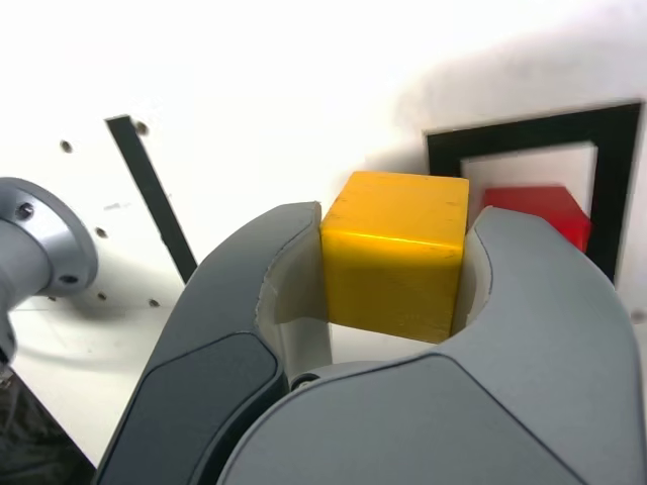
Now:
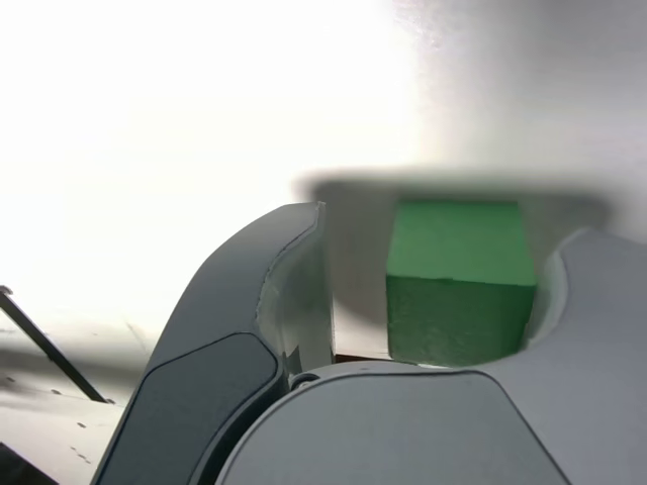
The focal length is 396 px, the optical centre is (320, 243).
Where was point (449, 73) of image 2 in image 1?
out of view
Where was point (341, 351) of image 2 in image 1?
[549, 106]
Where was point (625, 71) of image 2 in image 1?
out of view
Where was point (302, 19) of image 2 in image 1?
out of view
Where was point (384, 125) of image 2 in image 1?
out of view
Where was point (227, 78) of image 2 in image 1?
out of view
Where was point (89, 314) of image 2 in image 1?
[234, 141]
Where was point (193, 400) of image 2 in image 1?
on the gripper
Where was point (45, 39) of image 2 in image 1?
out of view
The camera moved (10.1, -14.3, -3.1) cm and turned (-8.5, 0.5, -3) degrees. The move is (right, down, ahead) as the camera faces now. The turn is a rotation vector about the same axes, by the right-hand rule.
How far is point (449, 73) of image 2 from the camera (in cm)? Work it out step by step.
In image 1: out of view, so can't triangulate
Estimated depth ~ 11.1 cm
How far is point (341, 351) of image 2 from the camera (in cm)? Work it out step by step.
In image 1: (549, 106)
Lens distortion: small
Without the rotation = (549, 106) rotated by (8.5, -0.5, 3) degrees = (568, 50)
Disparity in y = 50 - 351 = -301 px
Pixels from centre = 50 - 243 = -193 px
Depth = (focal length * move down - pixels from centre * move ahead) / disparity = (396 * (-14.3) - (-193) * (-3.1)) / (-301) = (-5662.8 - 598.3) / (-301) = -6261.1 / (-301) = 20.8 cm
